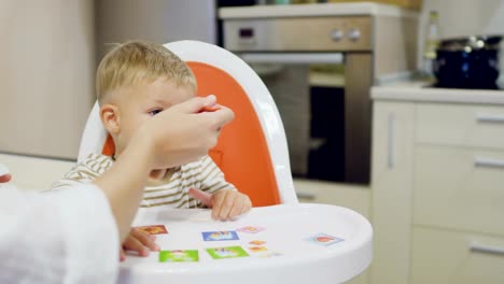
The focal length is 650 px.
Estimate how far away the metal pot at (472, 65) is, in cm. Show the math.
Opposite edges: (433, 62), (498, 62)
Real size ≈ 23.1 cm
Size in pixels = 498 − 433 = 65 px
Distance from the camera = focal length × real size / size in pixels = 650 × 23.1 / 65 = 231.0 cm
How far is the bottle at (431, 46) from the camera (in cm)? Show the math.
Opposite edges: (436, 10), (427, 73)
Real size ≈ 26.9 cm
Size in pixels = √((436 − 427)² + (73 − 10)²) = 64 px
Distance from the camera = focal length × real size / size in pixels = 650 × 26.9 / 64 = 273.2 cm
